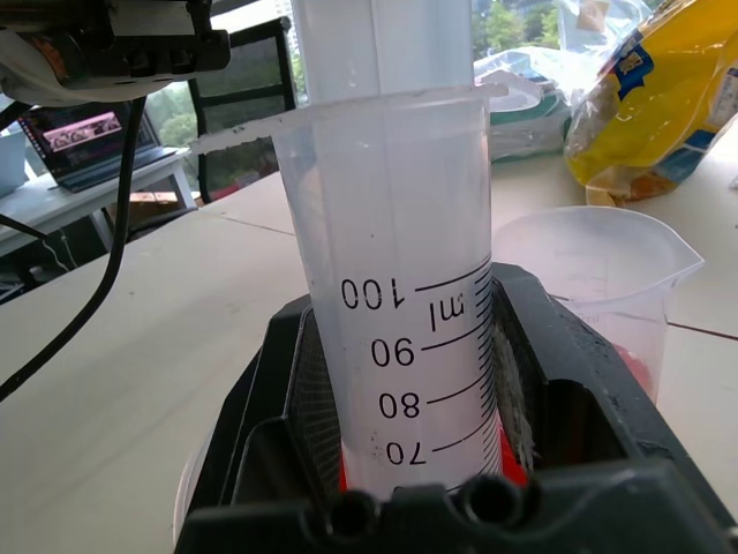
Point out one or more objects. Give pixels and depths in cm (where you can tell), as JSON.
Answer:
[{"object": "syringe", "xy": [398, 287], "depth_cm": 6.9}, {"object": "narrower cup", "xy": [601, 287]}]

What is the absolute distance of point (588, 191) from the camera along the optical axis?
0.378 metres

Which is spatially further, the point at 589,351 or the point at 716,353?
the point at 716,353

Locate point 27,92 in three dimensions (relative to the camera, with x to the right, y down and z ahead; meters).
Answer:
(-0.128, -0.070, 0.171)

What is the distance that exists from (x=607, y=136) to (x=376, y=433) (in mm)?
379

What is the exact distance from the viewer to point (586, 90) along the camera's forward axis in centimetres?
45.0

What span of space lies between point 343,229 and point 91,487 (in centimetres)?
26.1

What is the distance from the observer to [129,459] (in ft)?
0.848

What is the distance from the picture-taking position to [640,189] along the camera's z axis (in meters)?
0.373

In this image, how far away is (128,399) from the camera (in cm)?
30.5

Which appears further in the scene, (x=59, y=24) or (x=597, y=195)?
(x=597, y=195)

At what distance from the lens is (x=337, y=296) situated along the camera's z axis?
7.2 centimetres

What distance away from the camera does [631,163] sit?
0.359 metres

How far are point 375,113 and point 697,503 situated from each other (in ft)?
0.202

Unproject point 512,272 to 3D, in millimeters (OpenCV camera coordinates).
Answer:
(28, -1, 84)

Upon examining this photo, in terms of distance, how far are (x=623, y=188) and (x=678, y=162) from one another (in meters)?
0.043

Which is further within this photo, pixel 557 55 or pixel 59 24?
pixel 557 55

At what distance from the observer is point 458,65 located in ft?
0.219
